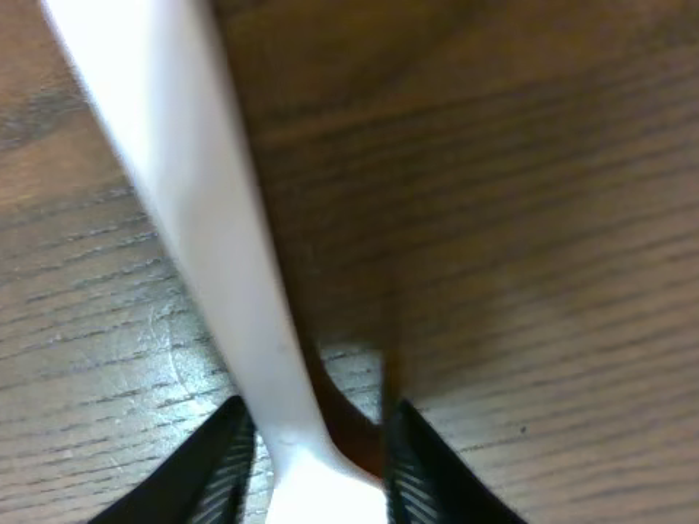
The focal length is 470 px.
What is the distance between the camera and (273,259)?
85 millimetres

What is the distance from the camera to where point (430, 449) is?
74 mm

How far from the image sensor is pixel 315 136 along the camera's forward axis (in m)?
0.082

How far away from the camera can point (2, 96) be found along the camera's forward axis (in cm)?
7.9

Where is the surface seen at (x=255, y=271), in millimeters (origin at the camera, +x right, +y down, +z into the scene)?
(-17, 2, 84)

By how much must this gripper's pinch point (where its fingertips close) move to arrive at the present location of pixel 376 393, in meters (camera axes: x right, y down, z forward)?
(0.012, -0.008, 0.003)

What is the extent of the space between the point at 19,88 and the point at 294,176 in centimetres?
5.1

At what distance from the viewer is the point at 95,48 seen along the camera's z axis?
7.5 centimetres

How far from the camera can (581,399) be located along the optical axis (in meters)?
0.098

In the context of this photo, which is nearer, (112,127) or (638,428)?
(112,127)

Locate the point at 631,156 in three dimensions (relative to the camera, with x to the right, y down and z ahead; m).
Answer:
(0.049, -0.018, 0.085)

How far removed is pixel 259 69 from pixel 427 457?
0.068 meters

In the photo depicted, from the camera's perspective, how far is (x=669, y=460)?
0.103 meters

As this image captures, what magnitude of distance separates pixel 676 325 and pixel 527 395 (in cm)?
3.0

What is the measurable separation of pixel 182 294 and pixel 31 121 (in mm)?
42

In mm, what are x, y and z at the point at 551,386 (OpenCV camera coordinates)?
(40, 25, 97)

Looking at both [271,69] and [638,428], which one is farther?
[638,428]

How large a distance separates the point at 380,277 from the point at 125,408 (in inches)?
2.41

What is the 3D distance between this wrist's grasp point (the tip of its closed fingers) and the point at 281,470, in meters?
0.011

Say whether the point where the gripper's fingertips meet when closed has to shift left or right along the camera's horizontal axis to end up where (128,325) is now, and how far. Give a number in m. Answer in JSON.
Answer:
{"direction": "left", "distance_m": 0.038}

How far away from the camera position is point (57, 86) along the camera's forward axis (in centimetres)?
7.9

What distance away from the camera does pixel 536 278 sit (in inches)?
3.57
